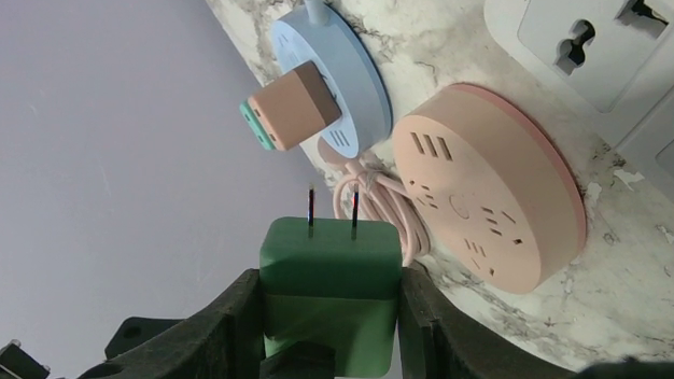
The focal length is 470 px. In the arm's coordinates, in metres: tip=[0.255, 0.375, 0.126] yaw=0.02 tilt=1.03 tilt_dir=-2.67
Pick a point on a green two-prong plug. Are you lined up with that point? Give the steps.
Green two-prong plug: at (332, 272)
Going straight down, the gripper lands at: (523, 154)
Error right in the picture: about 0.001 m
Error up in the picture: about 0.018 m (measured parallel to the ground, though from here the point appears below the landing spot)
Picture right, in the arm's axes = (cos(yaw), sin(yaw)) = (cos(0.02), sin(0.02)) = (1.000, 0.020)
Picture up, in the arm's axes = (-sin(yaw), cos(yaw)) = (-0.020, 1.000)
Move = error right * picture right + error up * picture up = 0.001 * (1.000, 0.020) + 0.018 * (-0.020, 1.000) = (0.001, 0.018) m
New position = tip + move = (0.255, 0.375) + (0.001, 0.018) = (0.256, 0.393) m
Distance to move = sqrt(0.001^2 + 0.018^2) = 0.018 m
Lined up (within 0.02 m)? 0.018 < 0.02, so yes
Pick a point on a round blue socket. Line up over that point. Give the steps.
Round blue socket: at (340, 62)
Going straight down, the gripper lands at: (523, 154)
Error right in the picture: about -0.125 m
Error up in the picture: about -0.092 m (measured parallel to the ground, though from here the point appears above the landing spot)
Picture right, in the arm's axes = (cos(yaw), sin(yaw)) = (cos(0.02), sin(0.02)) = (1.000, 0.020)
Picture up, in the arm's axes = (-sin(yaw), cos(yaw)) = (-0.020, 1.000)
Move = error right * picture right + error up * picture up = -0.125 * (1.000, 0.020) + (-0.092) * (-0.020, 1.000) = (-0.123, -0.095) m
New position = tip + move = (0.255, 0.375) + (-0.123, -0.095) = (0.132, 0.280) m
Distance to move = sqrt((-0.123)^2 + (-0.095)^2) = 0.155 m
Lined up already (within 0.02 m)? 0.155 >= 0.02, so no
